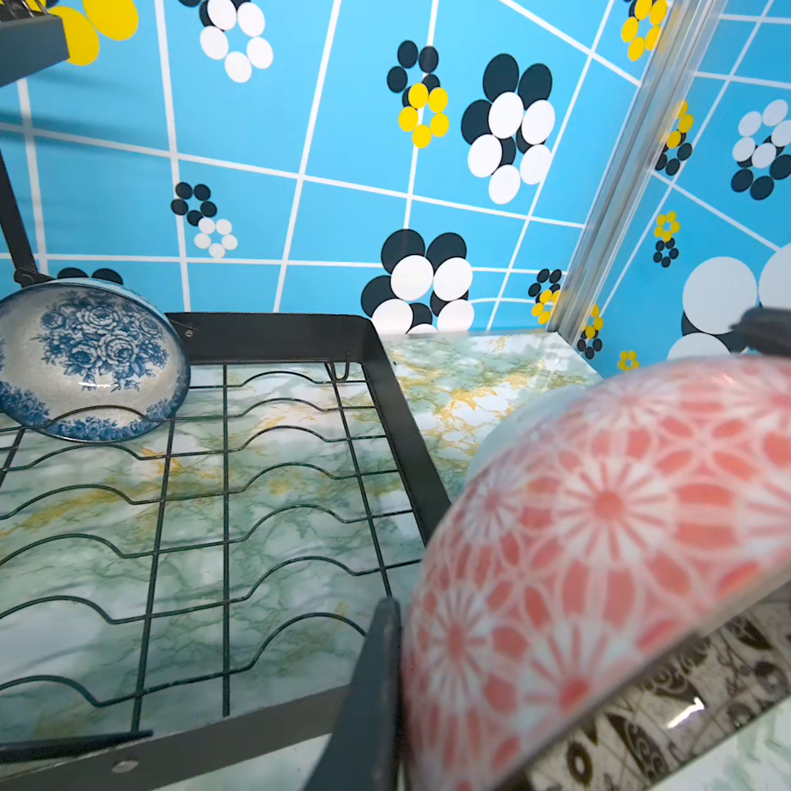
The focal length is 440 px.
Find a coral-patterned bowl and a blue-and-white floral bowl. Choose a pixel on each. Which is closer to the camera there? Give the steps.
Coral-patterned bowl: pixel (708, 484), depth ~ 5.5 cm
Blue-and-white floral bowl: pixel (80, 360), depth ~ 31.9 cm
Depths: 5.5 < 31.9
Closer: coral-patterned bowl
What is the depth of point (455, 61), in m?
0.421
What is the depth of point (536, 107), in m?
0.474
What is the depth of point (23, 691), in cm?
21.3
